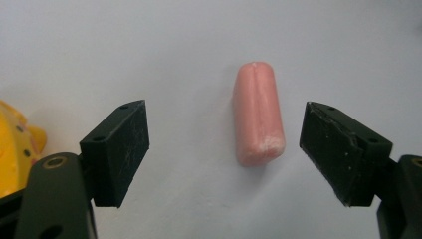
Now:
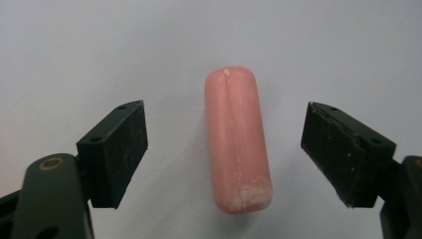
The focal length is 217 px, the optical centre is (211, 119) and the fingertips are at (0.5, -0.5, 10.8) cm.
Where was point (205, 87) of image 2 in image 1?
[238, 76]
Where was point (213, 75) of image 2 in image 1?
[244, 67]
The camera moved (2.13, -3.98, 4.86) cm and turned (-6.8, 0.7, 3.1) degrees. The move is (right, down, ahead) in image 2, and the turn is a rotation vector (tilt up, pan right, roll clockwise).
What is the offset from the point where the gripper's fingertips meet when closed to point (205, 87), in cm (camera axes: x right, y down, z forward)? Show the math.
Same point in image 1: (238, 76)
Lens distortion: small
Without the rotation = (238, 76) rotated by (6.8, -0.7, -3.1) degrees = (233, 47)
Shift in y = 47 - 87 = -40 px
Pixels from centre = 47 - 119 = -72 px
Depth = (focal length * move down - pixels from centre * move ahead) / shift = (217 * (-3.98) - (-72) * 4.86) / (-40) = (-863.66 - (-349.92)) / (-40) = -513.74 / (-40) = 12.8 cm
Right of the camera = (x - centre x) * depth / focal length = (205 - 211) * 12.8 / 217 = -0.4 cm
Down from the camera = (y - centre y) * depth / focal length = (87 - 119) * 12.8 / 217 = -1.9 cm
Offset = (right, down, depth) - fingertips = (-0.4, -1.9, 12.8) - (0.5, -0.5, 10.8) = (-0.9, -1.4, 2.0) cm
Between the fingers? no
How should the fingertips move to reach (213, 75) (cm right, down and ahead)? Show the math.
Same point in image 1: (244, 67)
Lens distortion: small
Without the rotation = (244, 67) rotated by (6.8, -0.7, -3.1) degrees = (239, 37)
Shift in y = 37 - 75 = -38 px
Pixels from centre = 37 - 119 = -82 px
Depth = (focal length * move down - pixels from centre * move ahead) / shift = (217 * (-3.98) - (-82) * 4.86) / (-38) = (-863.66 - (-398.52)) / (-38) = -465.14 / (-38) = 12.2 cm
Right of the camera = (x - centre x) * depth / focal length = (213 - 211) * 12.2 / 217 = 0.1 cm
Down from the camera = (y - centre y) * depth / focal length = (75 - 119) * 12.2 / 217 = -2.5 cm
Offset = (right, down, depth) - fingertips = (0.1, -2.5, 12.2) - (0.5, -0.5, 10.8) = (-0.4, -2.0, 1.4) cm
Between the fingers? no
